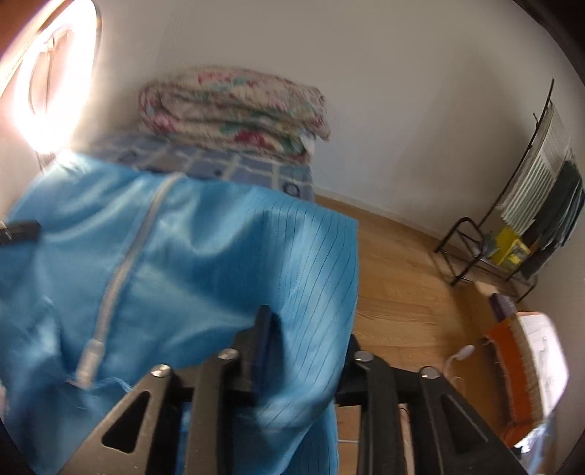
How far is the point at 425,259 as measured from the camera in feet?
4.17

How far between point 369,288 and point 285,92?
84.7 cm

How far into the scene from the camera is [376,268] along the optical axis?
40.97 inches

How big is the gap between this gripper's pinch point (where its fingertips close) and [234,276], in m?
0.05

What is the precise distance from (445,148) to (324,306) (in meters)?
1.51

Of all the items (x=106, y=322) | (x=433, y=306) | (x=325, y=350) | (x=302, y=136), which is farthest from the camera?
(x=433, y=306)

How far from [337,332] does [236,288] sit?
83mm

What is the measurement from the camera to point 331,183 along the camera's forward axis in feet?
4.35

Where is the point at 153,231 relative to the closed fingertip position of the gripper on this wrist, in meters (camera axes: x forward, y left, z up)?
(0.031, 0.114, 0.053)

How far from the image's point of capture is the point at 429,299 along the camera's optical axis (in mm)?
1024

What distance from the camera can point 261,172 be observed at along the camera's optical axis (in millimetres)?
719

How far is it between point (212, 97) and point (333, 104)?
663mm

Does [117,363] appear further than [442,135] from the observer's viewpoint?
No

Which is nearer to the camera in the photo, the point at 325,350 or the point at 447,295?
the point at 325,350

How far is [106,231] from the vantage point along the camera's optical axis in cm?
14.6

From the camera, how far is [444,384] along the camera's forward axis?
0.06 m

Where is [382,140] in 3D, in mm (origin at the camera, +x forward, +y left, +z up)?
(1096, -523, 639)

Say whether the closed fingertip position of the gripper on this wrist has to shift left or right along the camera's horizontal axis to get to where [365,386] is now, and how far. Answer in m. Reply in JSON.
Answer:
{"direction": "right", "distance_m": 0.024}

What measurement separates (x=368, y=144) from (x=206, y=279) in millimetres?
1272

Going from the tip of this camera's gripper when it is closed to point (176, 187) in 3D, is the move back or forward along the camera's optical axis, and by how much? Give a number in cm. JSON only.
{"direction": "forward", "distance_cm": 5.6}

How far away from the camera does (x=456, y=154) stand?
1.06 meters

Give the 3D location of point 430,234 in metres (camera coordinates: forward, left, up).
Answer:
(1.544, -1.112, 0.136)

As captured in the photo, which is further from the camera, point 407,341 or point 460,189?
point 460,189

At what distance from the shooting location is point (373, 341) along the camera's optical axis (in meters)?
0.75

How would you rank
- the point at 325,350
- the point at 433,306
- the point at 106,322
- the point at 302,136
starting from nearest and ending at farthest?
the point at 325,350, the point at 106,322, the point at 302,136, the point at 433,306

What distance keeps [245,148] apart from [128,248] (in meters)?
0.73

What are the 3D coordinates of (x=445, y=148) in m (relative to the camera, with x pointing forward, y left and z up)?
(1.055, -0.977, 0.651)
